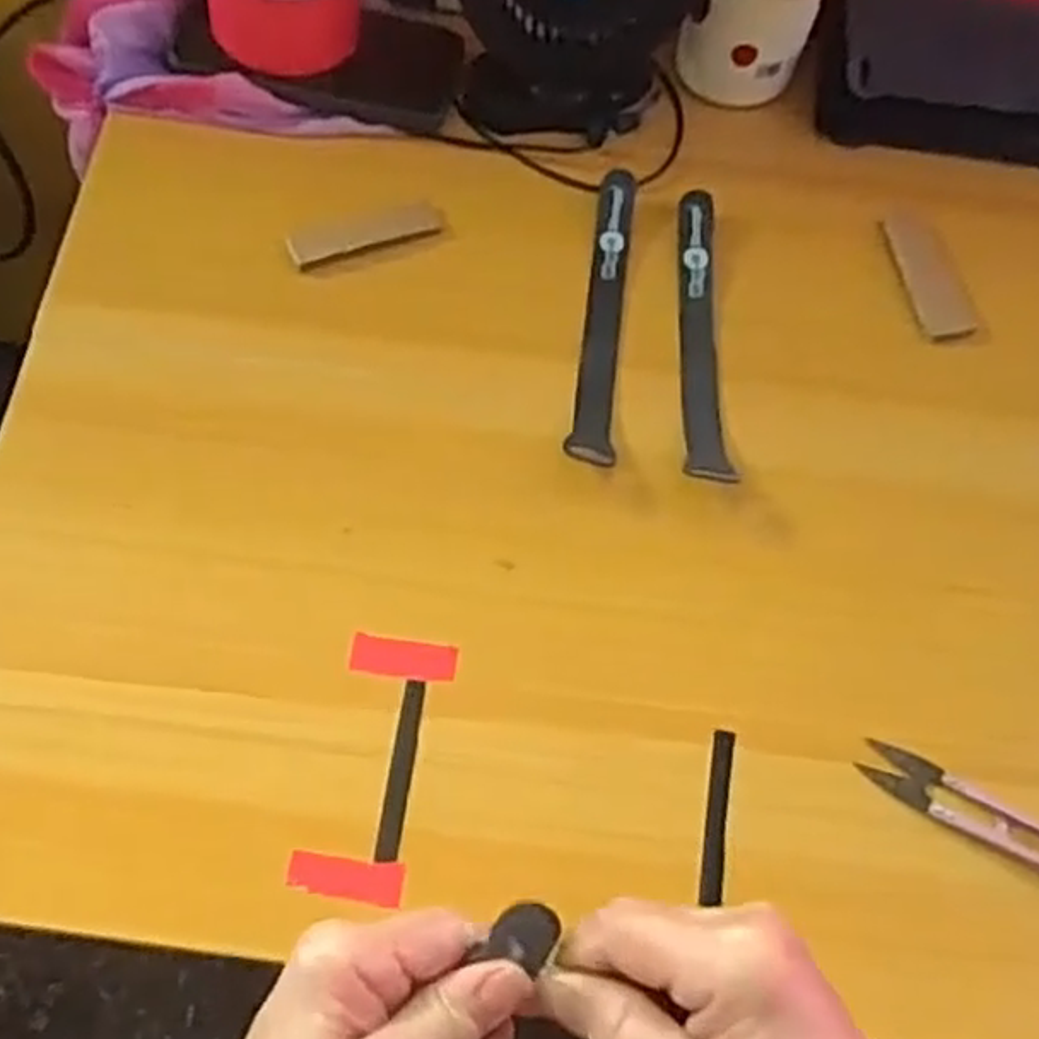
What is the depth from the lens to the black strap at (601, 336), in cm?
58.5
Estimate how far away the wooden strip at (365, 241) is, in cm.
60.5
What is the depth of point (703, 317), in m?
0.58
